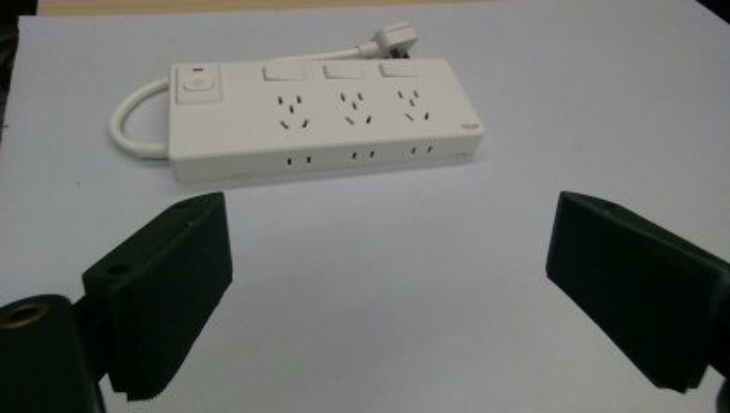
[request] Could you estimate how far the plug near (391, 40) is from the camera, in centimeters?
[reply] Somewhere near 30.0 centimeters.
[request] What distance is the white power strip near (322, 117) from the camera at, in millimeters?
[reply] It's roughly 251 millimeters from the lens.
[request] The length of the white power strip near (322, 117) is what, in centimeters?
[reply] It measures roughly 25.1 centimeters.
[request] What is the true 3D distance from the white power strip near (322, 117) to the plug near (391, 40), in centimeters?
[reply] Around 10.2 centimeters, point to point.
